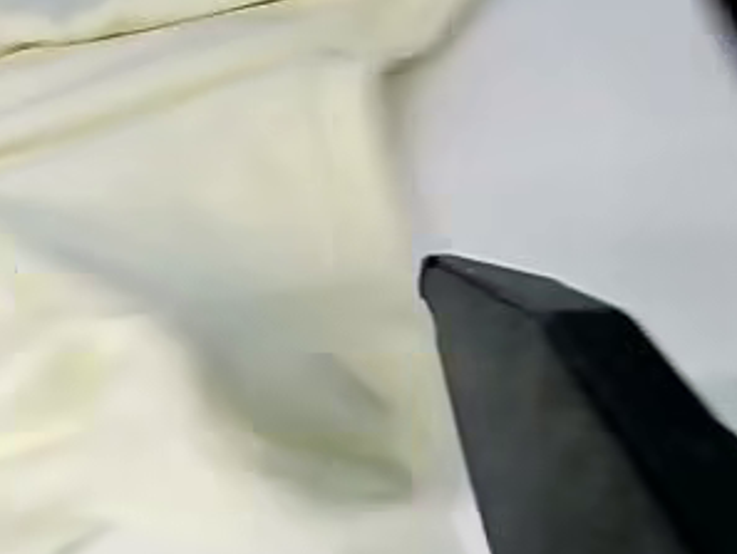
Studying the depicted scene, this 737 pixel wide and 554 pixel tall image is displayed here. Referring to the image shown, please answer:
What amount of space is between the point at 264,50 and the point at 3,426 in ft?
0.517

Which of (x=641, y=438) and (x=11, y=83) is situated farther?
(x=11, y=83)

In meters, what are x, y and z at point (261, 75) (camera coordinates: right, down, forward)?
(-0.038, -0.072, 0.263)

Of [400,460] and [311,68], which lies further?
[311,68]

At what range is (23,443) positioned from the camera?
205 mm

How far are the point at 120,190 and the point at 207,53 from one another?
0.065m

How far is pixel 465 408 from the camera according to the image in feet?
0.306

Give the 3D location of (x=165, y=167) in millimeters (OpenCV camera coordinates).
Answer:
(-71, -39, 255)

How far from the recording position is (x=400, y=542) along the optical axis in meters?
0.163

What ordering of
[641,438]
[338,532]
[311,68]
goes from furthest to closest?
[311,68] > [338,532] > [641,438]

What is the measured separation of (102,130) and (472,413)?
233 mm

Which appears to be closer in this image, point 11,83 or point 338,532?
point 338,532

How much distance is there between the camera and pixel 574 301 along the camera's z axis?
0.260 feet

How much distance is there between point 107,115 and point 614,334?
0.248 metres

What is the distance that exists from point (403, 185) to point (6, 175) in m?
0.165

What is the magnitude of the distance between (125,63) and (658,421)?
0.277 meters

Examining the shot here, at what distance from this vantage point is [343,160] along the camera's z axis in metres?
0.231

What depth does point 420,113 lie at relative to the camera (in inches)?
9.51

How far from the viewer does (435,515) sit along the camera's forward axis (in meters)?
0.165

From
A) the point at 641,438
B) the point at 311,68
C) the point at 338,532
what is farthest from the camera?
the point at 311,68

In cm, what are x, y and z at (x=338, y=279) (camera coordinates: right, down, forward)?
(-0.9, 0.1, 20.8)

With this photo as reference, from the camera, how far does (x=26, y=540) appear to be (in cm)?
18.8

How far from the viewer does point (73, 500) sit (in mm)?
190
